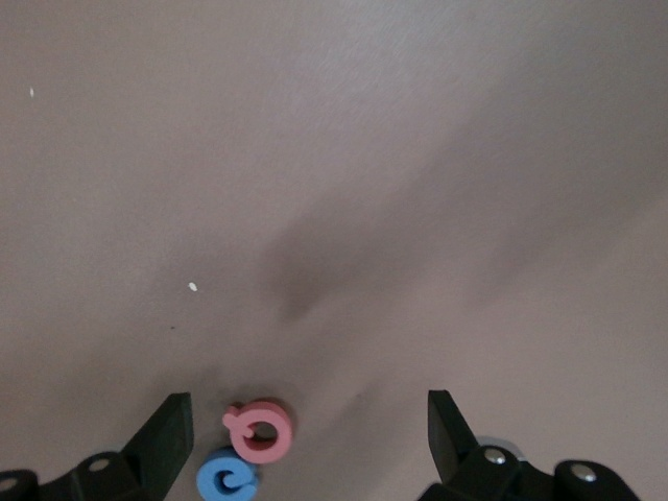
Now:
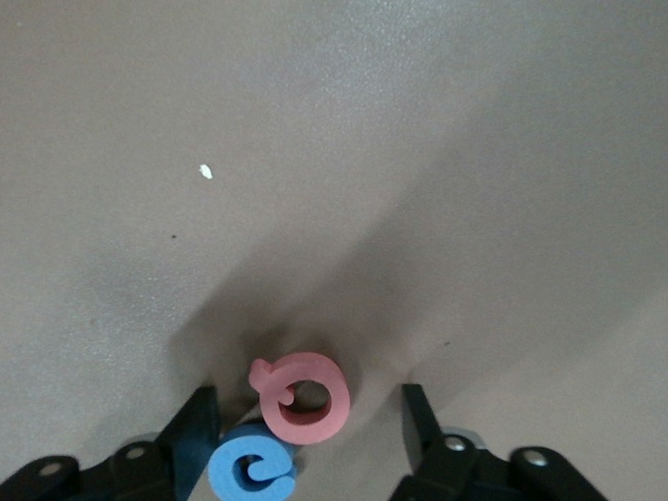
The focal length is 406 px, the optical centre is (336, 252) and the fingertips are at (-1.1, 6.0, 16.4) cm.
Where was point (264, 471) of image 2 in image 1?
[234, 481]
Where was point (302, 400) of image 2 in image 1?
[259, 433]
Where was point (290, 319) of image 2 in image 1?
[252, 378]
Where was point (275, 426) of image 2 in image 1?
[240, 451]
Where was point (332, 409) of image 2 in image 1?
[279, 440]
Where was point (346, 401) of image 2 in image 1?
[289, 435]
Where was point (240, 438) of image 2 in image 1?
[217, 459]
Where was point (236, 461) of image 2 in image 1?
[216, 475]
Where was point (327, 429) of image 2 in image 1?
[276, 453]
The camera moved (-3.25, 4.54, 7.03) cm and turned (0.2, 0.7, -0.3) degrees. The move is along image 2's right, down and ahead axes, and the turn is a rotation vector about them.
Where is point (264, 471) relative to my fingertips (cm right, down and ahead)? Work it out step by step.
Match in image 1: (234, 481)
Lens distortion: small
Without the rotation = (234, 481) rotated by (-0.2, -0.7, 0.3) degrees = (227, 483)
Parallax in x = 227 − 264 = -37 px
Pixels from centre = 227 − 336 = -109 px
Depth = (focal length × move right − pixels from centre × move ahead) / parallax = (406 × (-3.25) − (-109) × 7.03) / (-37) = (-1319.5 − (-766.27)) / (-37) = -553.23 / (-37) = 15.0 cm
Right of the camera = (x − centre x) × depth / focal length = (264 − 336) × 15.0 / 406 = -2.7 cm
Down from the camera = (y − centre y) × depth / focal length = (471 − 252) × 15.0 / 406 = 8.1 cm
From the fingertips = (right, down, depth) − fingertips = (-2.7, 8.1, 15.0) − (-1.1, 6.0, 16.4) = (-1.6, 2.1, -1.4) cm
Between the fingers? no
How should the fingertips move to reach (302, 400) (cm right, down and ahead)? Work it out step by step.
Match in image 1: (259, 433)
Lens distortion: small
Without the rotation = (259, 433) rotated by (-0.2, -0.7, 0.3) degrees = (253, 435)
Parallax in x = 253 − 302 = -49 px
Pixels from centre = 253 − 336 = -83 px
Depth = (focal length × move right − pixels from centre × move ahead) / parallax = (406 × (-3.25) − (-83) × 7.03) / (-49) = (-1319.5 − (-583.49)) / (-49) = -736.01 / (-49) = 15.0 cm
Right of the camera = (x − centre x) × depth / focal length = (302 − 336) × 15.0 / 406 = -1.3 cm
Down from the camera = (y − centre y) × depth / focal length = (400 − 252) × 15.0 / 406 = 5.5 cm
From the fingertips = (right, down, depth) − fingertips = (-1.3, 5.5, 15.0) − (-1.1, 6.0, 16.4) = (-0.2, -0.5, -1.4) cm
Between the fingers? yes
